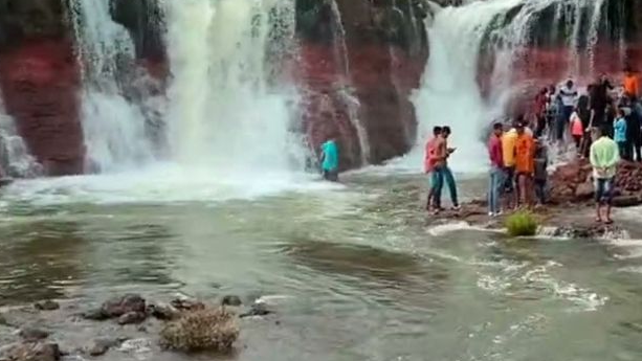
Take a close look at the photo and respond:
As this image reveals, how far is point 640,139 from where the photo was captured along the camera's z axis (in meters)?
21.8

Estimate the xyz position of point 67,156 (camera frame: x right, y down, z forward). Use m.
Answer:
(-6.10, -0.60, 27.46)

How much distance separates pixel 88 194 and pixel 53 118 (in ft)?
15.0

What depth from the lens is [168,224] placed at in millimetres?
19521

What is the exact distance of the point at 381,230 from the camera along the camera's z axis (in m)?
18.3

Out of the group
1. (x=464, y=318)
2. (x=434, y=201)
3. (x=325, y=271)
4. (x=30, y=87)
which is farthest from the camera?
(x=30, y=87)

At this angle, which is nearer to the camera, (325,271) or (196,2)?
(325,271)

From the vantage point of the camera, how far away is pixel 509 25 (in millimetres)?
30756

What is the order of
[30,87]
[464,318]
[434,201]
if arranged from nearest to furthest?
1. [464,318]
2. [434,201]
3. [30,87]

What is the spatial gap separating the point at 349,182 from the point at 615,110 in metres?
6.52

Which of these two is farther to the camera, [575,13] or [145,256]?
[575,13]

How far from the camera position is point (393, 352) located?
1091 centimetres

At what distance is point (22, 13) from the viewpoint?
2846 centimetres

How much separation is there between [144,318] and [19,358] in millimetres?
2101

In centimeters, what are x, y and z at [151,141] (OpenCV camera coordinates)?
(-435, -101, 2908)

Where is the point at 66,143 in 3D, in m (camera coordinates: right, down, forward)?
(-6.16, -0.91, 27.61)

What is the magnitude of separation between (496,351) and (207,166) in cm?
1863

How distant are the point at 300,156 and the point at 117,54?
215 inches

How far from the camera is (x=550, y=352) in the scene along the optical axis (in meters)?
10.6

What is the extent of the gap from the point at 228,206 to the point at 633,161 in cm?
803

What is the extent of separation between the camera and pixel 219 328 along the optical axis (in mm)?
11117

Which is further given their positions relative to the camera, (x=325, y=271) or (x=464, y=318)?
(x=325, y=271)

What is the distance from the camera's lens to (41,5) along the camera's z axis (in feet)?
94.1
